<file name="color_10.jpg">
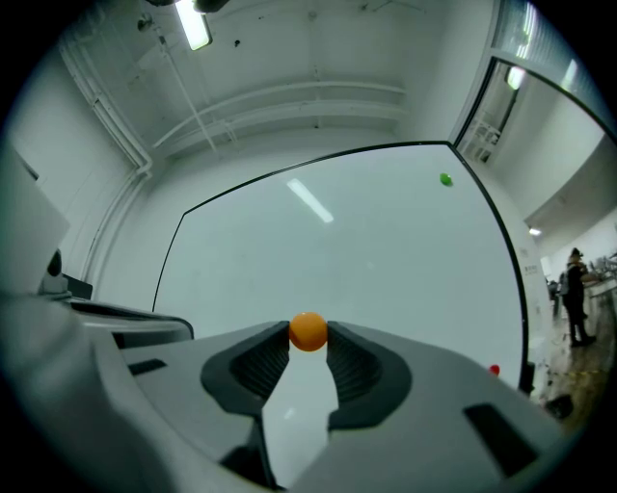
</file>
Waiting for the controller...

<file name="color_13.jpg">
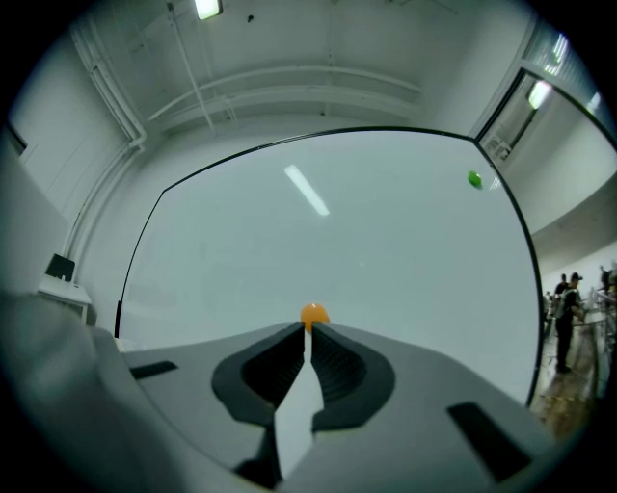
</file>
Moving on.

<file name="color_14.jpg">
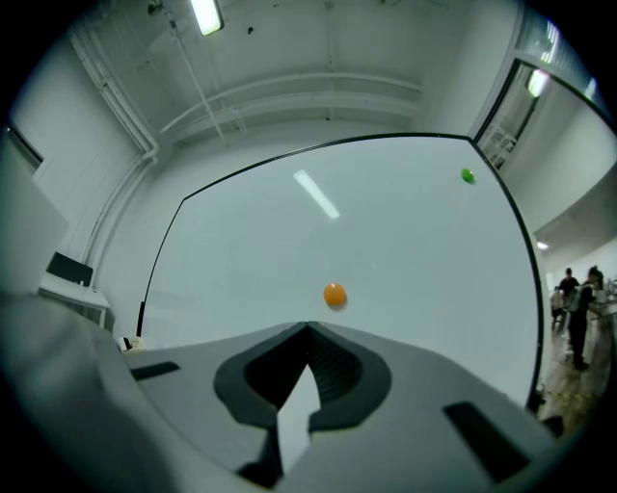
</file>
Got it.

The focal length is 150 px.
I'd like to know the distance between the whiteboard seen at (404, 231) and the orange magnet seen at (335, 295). 14.0 cm
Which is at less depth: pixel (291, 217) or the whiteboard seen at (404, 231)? The whiteboard seen at (404, 231)
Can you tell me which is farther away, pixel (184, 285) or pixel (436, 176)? Pixel (184, 285)
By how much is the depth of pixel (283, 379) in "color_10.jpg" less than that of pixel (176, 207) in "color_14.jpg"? 99.3 cm
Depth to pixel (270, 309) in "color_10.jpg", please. 26.6 cm
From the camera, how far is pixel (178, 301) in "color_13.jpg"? 21.8 cm
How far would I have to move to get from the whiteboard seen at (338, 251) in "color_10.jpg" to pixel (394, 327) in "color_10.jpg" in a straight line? 15.7 cm
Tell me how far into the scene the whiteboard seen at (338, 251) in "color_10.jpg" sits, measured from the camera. 26.7 cm
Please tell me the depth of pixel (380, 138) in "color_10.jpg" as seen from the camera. 154.3 cm
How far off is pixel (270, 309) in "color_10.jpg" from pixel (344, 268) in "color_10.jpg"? 16.1 cm
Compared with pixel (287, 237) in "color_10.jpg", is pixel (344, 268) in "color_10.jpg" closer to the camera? Yes
